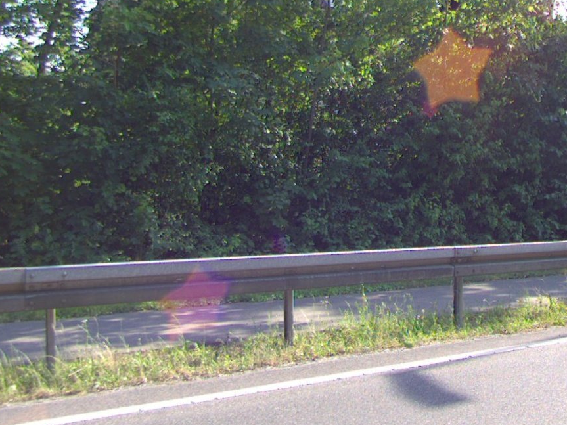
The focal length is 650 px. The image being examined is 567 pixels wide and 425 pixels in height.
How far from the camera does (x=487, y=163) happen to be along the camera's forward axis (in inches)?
450

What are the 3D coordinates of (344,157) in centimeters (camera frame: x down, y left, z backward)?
(-82, -97, -1004)

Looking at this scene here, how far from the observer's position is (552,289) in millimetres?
8540

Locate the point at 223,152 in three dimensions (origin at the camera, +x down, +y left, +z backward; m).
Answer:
(-0.82, 0.83, -9.26)

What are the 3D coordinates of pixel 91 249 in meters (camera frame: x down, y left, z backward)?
(0.44, 2.40, -8.58)

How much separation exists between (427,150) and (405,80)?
63.4 inches

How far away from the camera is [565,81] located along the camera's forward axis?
12610 millimetres

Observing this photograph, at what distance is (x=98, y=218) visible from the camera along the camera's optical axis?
28.6ft

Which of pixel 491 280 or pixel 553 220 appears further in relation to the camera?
pixel 553 220

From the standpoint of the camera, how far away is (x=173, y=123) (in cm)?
862

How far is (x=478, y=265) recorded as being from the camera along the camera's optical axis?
6739 mm

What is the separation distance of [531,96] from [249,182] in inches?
213

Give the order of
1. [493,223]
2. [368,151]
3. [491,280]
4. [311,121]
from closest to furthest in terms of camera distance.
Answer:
[491,280] < [368,151] < [311,121] < [493,223]

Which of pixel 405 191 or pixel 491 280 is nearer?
pixel 491 280

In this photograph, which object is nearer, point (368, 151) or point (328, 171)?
point (328, 171)

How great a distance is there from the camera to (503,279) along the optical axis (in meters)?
9.58

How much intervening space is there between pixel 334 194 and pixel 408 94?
95.8 inches

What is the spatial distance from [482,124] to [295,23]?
139 inches

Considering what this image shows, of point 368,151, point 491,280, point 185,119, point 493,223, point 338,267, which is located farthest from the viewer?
point 493,223

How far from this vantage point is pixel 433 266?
6487 mm

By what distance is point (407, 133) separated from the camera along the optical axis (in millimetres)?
11321

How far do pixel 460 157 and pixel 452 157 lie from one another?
0.17 m

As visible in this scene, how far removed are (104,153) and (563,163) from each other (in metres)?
9.25
